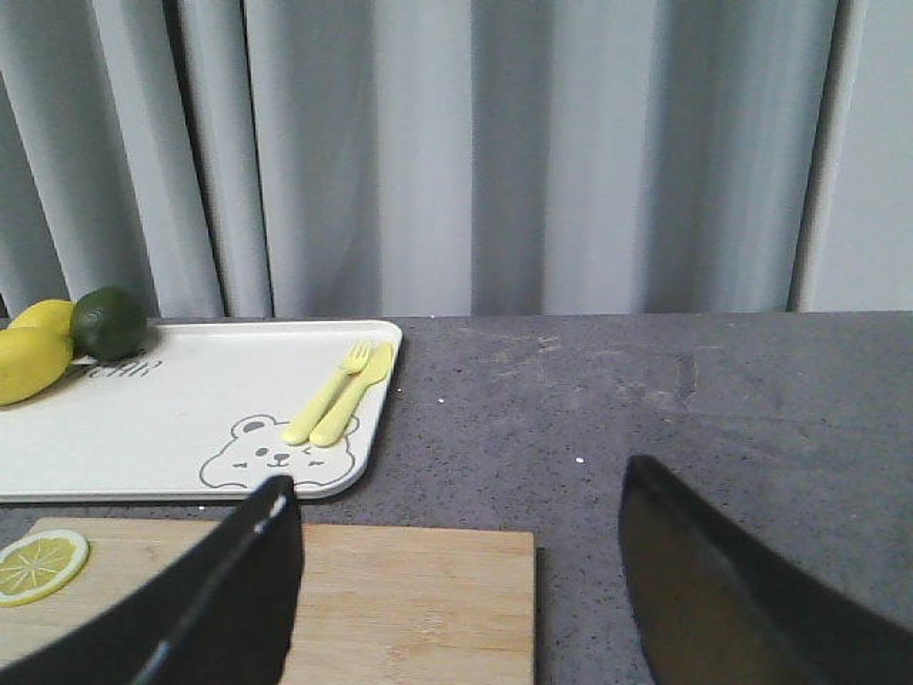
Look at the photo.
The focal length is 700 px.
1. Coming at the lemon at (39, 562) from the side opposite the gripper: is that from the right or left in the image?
Left
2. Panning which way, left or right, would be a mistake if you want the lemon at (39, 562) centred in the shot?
Right
